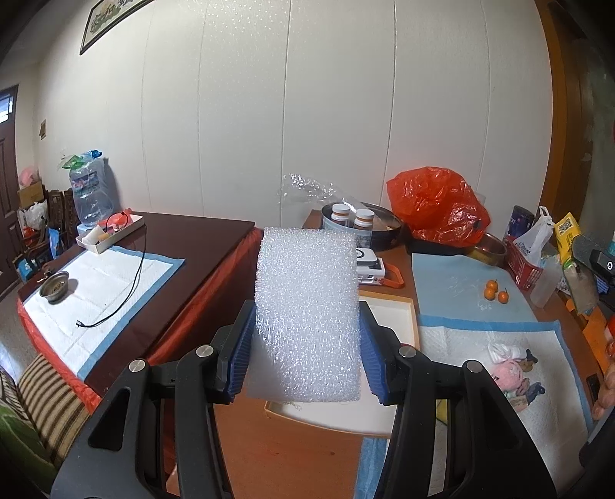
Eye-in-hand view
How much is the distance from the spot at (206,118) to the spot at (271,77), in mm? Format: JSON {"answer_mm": 328}
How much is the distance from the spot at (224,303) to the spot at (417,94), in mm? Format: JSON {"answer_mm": 967}
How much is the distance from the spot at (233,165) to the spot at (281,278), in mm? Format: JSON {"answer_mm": 921}
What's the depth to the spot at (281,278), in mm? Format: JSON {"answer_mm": 120}
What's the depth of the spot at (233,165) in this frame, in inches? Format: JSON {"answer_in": 35.9}
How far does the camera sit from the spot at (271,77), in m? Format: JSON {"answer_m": 0.710}
